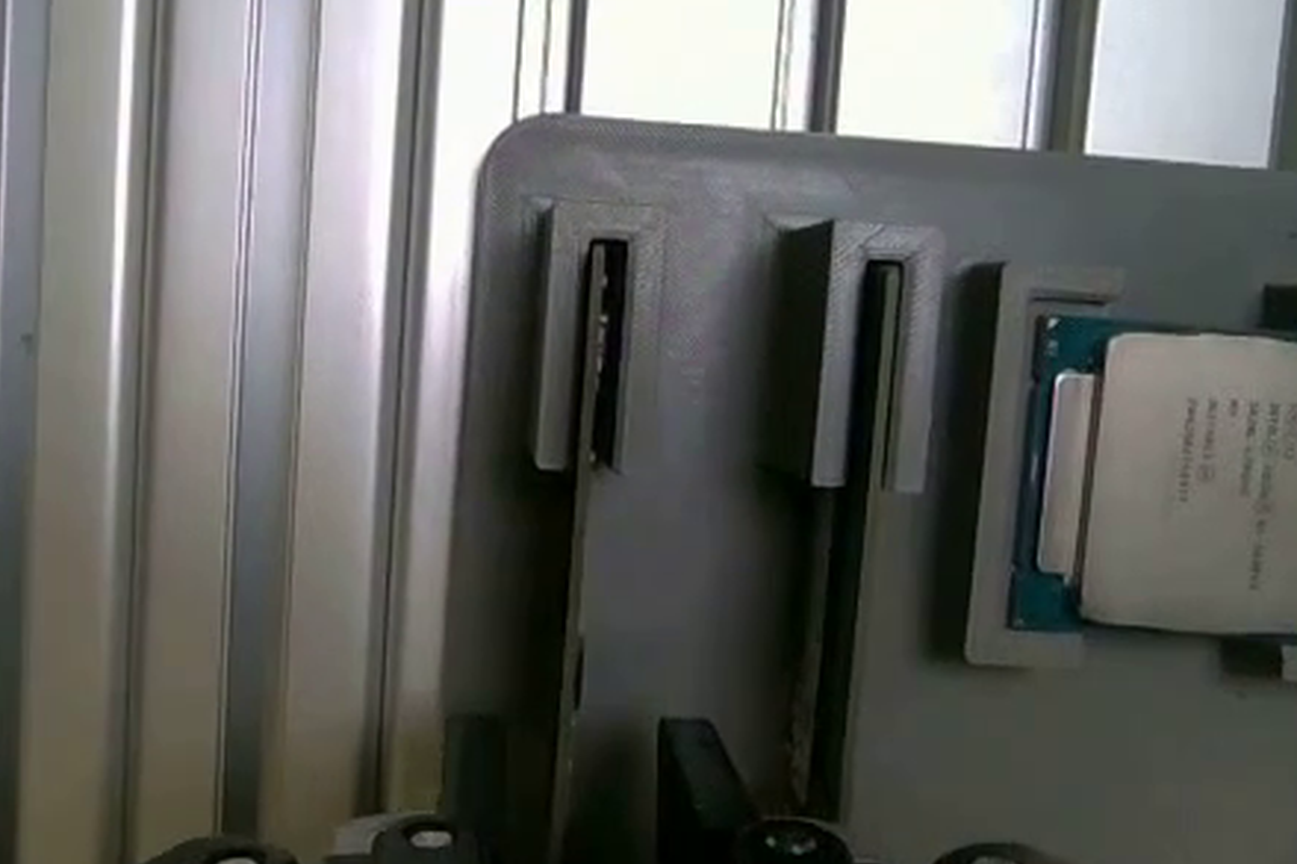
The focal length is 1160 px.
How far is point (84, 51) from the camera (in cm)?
17.6
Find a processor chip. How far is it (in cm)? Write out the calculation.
Location: (1221, 429)
Edge pixels: (1204, 631), (1235, 338)
Size in the image = √((1235 - 1204)² + (631 - 338)²) = 295 px
Real size ≈ 4.2 cm
Depth = focal length · real size / size in the image = 1160 · 4.2 / 295 = 16.5 cm
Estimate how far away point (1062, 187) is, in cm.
17.5
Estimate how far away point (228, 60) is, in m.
0.177
